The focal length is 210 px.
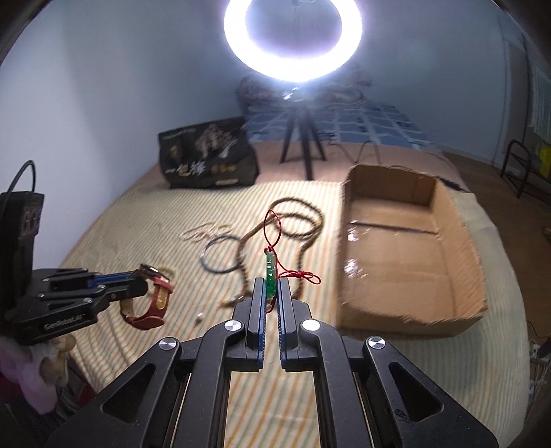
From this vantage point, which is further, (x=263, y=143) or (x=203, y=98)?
(x=203, y=98)

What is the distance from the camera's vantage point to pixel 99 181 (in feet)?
1.517

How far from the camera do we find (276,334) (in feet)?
0.681

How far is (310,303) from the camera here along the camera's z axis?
9.04 inches

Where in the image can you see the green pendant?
(269,272)

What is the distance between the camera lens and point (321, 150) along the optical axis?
488 mm

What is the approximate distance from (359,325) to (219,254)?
215 millimetres

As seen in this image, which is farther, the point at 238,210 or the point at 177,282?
the point at 238,210

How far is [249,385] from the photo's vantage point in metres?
0.168

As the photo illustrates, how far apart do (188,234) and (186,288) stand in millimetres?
115

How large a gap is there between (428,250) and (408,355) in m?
0.157

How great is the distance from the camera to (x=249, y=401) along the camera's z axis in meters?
0.155

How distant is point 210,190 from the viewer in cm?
45.4

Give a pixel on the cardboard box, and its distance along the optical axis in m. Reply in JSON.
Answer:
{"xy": [413, 248], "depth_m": 0.252}

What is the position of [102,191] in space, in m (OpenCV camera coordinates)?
(-0.503, -0.114, 0.481)

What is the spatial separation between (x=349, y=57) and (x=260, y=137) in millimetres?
469

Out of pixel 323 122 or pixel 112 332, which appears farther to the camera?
pixel 323 122

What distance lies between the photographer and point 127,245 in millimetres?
353

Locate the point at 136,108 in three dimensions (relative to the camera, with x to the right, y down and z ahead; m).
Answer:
(-0.453, -0.408, 0.524)
